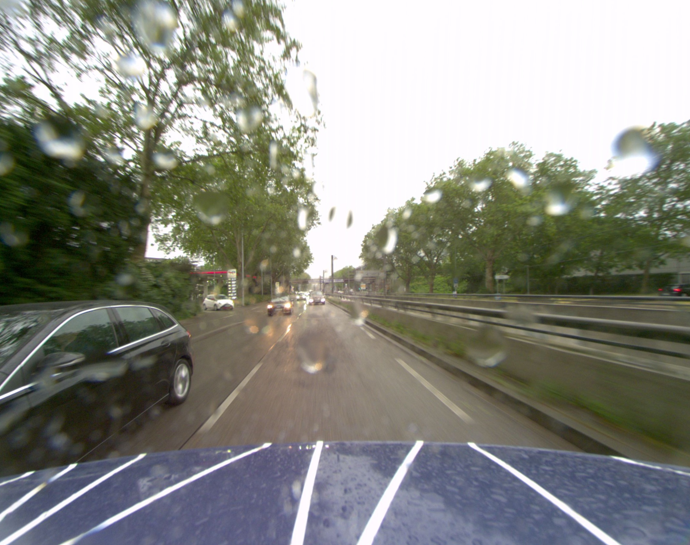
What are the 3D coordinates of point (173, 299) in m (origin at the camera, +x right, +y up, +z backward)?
(-10.13, -1.59, -16.43)

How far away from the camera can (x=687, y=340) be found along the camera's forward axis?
365 inches

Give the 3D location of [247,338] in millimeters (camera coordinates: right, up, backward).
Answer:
(-3686, -2481, -10662)

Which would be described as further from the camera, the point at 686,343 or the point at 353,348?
the point at 686,343

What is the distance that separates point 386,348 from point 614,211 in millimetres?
40909

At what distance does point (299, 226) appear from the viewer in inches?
1780

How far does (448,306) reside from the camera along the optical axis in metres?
24.0

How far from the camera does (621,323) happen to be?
1106 cm

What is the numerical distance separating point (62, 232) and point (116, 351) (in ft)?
36.8

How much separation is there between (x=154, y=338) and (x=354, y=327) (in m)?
10.6

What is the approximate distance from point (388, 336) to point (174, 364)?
7217 mm

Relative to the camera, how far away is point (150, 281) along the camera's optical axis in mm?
13692

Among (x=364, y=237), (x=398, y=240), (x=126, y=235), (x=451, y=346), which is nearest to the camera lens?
(x=451, y=346)

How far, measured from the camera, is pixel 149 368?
3265mm

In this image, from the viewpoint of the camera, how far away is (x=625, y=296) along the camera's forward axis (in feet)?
119

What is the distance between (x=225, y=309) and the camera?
1063 inches

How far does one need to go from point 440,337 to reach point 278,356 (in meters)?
4.00

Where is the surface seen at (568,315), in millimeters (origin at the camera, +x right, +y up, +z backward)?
(9274, -1849, -13163)

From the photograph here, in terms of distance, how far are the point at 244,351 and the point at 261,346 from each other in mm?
674

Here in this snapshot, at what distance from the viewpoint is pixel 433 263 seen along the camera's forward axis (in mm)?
64869

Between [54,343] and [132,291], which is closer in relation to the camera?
[54,343]

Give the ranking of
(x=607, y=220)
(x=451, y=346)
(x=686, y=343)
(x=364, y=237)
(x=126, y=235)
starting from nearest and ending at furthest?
1. (x=451, y=346)
2. (x=686, y=343)
3. (x=126, y=235)
4. (x=607, y=220)
5. (x=364, y=237)

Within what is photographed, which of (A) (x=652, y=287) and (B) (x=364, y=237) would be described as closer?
(A) (x=652, y=287)
